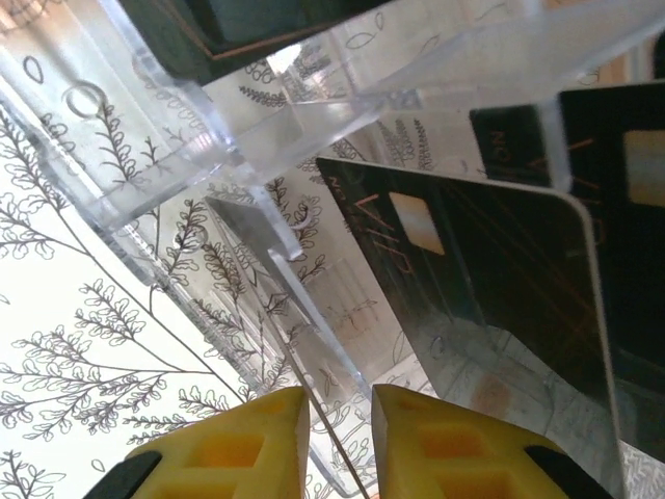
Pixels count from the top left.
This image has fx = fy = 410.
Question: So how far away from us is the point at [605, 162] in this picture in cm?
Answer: That's 5.3 cm.

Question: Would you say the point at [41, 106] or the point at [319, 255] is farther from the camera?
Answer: The point at [319, 255] lies farther out.

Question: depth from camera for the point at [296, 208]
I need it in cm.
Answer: Estimated at 11.0 cm.

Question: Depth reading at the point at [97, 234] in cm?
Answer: About 9.4 cm from the camera.

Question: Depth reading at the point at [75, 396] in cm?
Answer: It's roughly 10.7 cm from the lens.

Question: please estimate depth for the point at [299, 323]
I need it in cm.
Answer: Around 12.4 cm.

